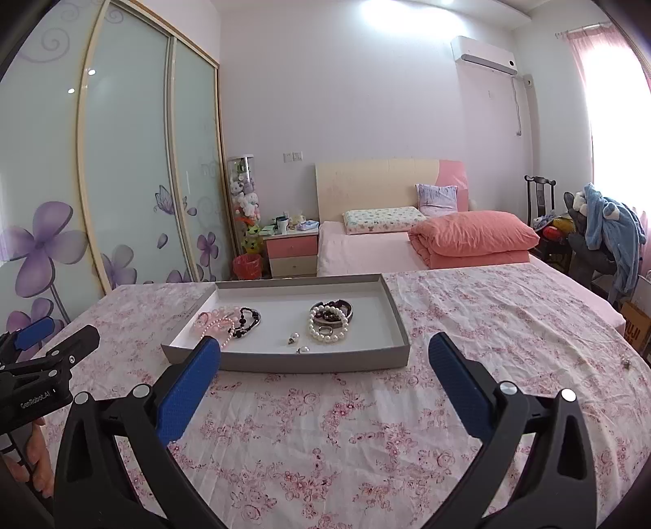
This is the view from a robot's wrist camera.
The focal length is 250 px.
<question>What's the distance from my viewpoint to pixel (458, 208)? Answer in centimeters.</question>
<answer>214.9 cm.</answer>
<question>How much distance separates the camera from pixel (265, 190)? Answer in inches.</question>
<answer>89.8 in.</answer>
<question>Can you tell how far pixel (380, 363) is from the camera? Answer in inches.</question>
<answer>10.5 in.</answer>
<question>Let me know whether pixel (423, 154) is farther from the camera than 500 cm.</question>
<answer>Nope.</answer>
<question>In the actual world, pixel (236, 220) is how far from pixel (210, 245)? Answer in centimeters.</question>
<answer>42.8 cm.</answer>
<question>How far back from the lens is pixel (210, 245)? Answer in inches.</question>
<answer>75.9 in.</answer>
